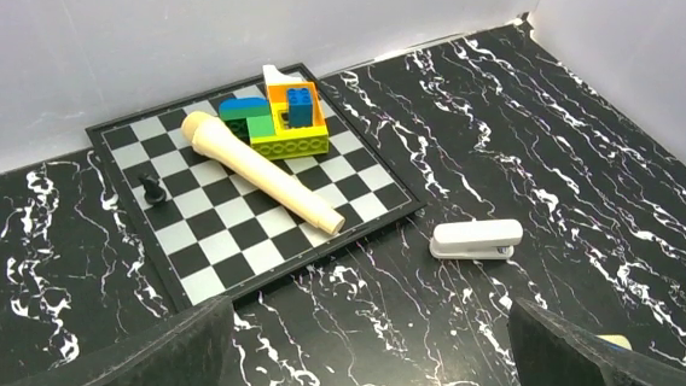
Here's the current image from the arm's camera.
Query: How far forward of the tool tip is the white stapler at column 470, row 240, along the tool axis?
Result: 282 millimetres.
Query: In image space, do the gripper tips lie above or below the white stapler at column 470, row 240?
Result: Below.
